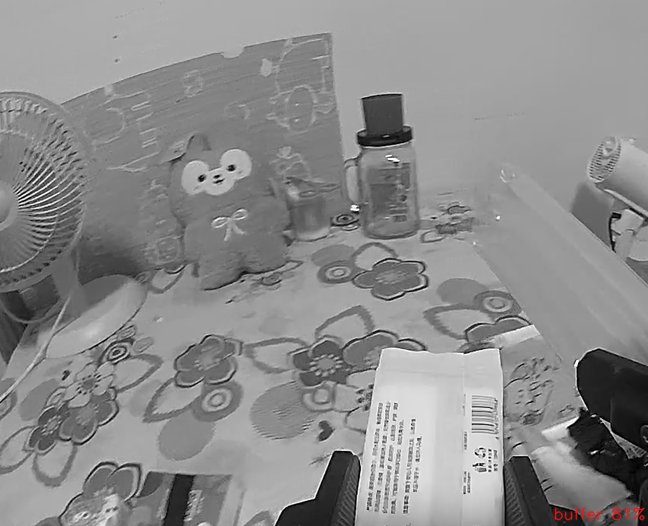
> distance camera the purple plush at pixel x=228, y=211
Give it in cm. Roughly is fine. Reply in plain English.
About 58 cm from the camera.
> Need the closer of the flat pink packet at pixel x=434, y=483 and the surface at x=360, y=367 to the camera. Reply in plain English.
The flat pink packet at pixel x=434, y=483, it seems.
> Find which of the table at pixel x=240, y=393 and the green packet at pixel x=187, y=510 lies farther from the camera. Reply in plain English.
Probably the table.
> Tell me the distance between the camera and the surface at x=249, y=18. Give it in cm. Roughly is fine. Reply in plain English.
60 cm from the camera.
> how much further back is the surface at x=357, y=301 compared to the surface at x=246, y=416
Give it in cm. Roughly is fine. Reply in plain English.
The surface at x=357, y=301 sits 13 cm further back.
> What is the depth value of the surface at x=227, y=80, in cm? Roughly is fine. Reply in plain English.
I'd estimate 63 cm.
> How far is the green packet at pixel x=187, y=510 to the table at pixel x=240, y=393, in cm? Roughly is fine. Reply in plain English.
Around 14 cm, point to point.
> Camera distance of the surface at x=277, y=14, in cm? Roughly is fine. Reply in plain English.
Depth: 61 cm.
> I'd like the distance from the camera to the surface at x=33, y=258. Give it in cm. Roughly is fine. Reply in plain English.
It's roughly 45 cm from the lens.
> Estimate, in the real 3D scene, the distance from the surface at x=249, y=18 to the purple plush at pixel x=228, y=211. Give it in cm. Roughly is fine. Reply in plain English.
About 29 cm, straight-line.
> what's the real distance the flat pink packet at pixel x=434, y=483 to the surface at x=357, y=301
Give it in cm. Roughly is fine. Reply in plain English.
Roughly 39 cm.
